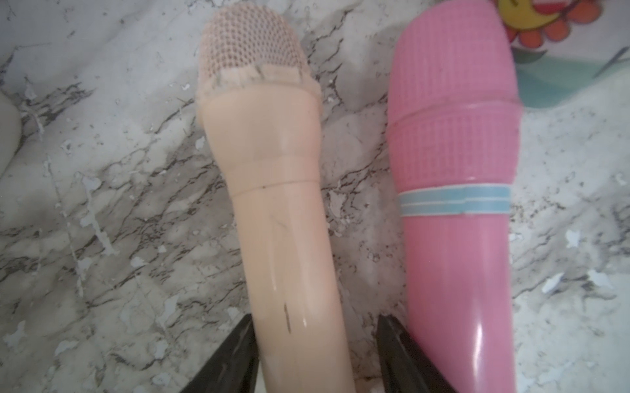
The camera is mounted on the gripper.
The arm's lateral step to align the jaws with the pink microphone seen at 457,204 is 0.047 m right.
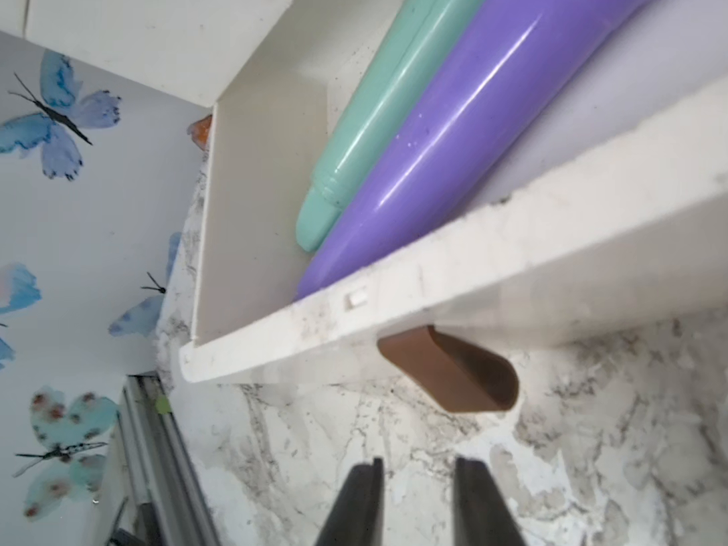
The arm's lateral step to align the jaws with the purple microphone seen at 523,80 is 0.034 m right.
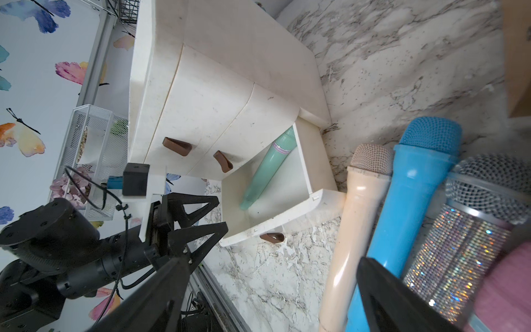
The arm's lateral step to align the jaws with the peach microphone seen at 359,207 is 0.104 m right.
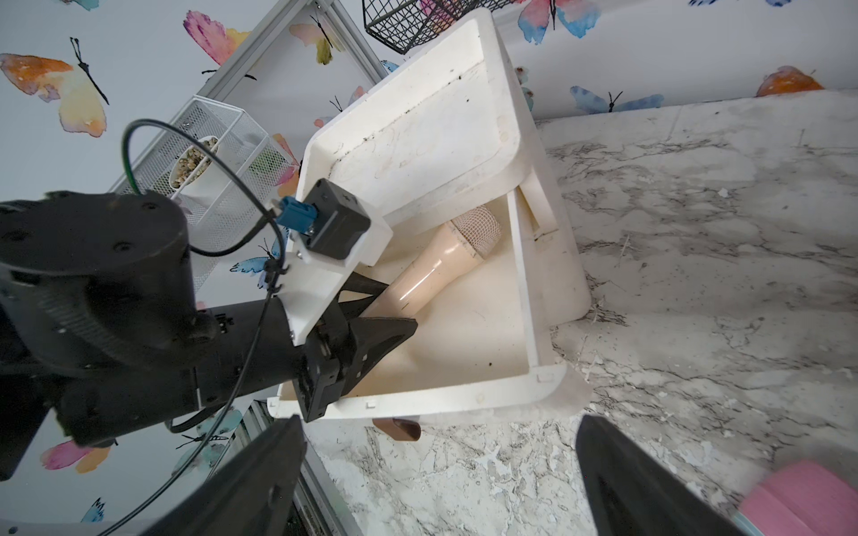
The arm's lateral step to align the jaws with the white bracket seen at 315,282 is 0.067 m left.
